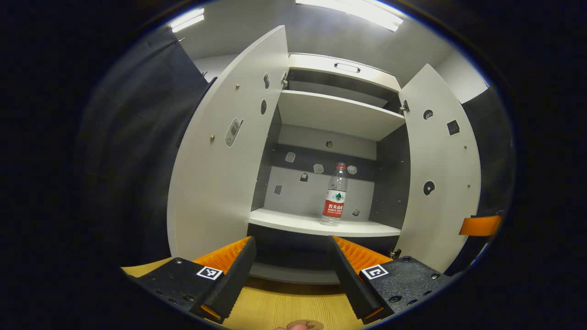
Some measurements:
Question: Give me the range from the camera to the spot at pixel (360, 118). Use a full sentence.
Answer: Judging by eye, the spot at pixel (360, 118) is 49.1 centimeters from the camera.

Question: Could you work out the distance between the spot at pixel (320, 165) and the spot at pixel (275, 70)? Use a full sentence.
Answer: The distance from the spot at pixel (320, 165) to the spot at pixel (275, 70) is 46.6 centimeters.

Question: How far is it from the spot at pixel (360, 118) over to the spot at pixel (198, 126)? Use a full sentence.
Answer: As the crow flies, the spot at pixel (360, 118) to the spot at pixel (198, 126) is 53.5 centimeters.

